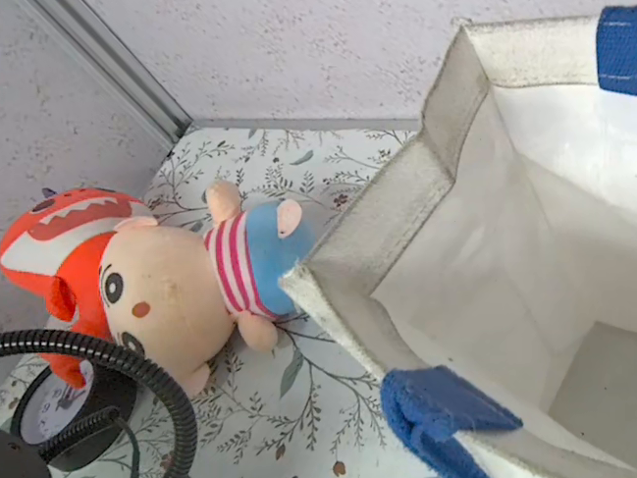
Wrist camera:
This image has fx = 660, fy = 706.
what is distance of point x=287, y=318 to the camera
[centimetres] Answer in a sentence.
I'd estimate 60.6 cm.
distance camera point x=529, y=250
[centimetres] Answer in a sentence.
The depth is 33.6 cm.
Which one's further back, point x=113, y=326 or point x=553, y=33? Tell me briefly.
Probably point x=113, y=326.
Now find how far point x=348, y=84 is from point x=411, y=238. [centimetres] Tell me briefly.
Around 47.1 cm, point to point.
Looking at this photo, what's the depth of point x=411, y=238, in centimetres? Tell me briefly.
27.6 cm or so.
